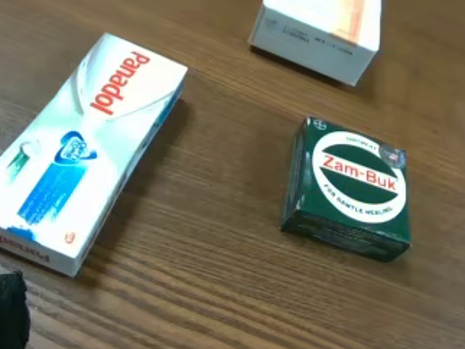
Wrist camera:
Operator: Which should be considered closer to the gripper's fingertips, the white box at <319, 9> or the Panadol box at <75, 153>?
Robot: Panadol box
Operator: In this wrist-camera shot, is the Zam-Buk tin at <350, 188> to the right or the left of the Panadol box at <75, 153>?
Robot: right
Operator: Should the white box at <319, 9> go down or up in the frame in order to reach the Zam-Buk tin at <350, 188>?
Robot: down
